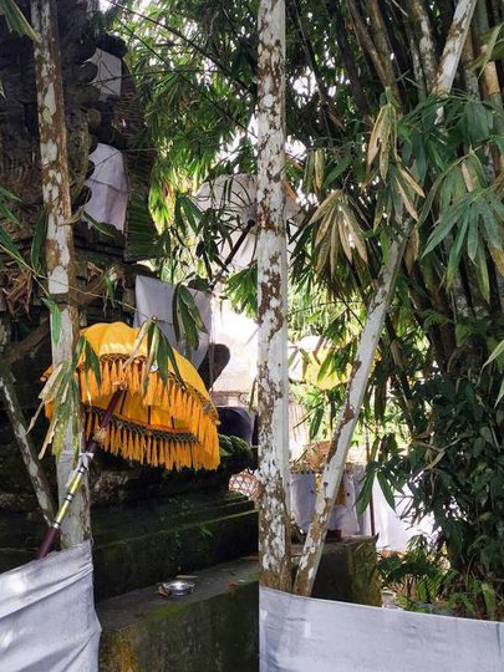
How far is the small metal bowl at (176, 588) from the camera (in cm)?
367.2
